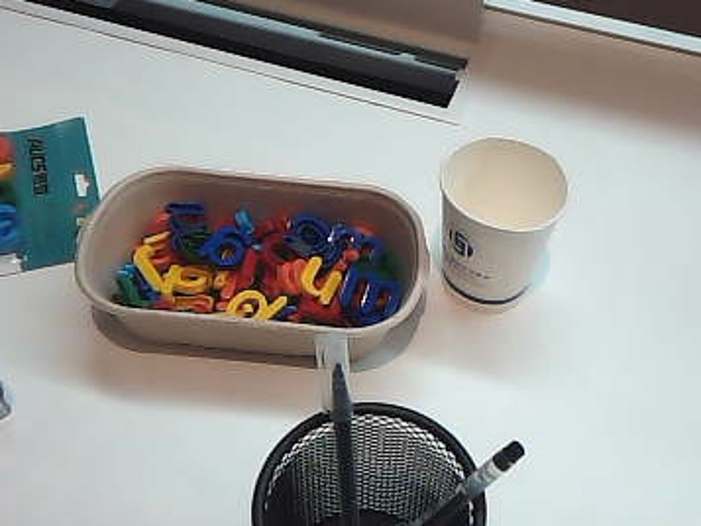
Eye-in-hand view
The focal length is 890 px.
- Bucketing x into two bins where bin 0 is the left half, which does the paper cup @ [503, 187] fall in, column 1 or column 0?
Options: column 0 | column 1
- column 1
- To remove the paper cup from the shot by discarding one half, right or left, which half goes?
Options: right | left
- right
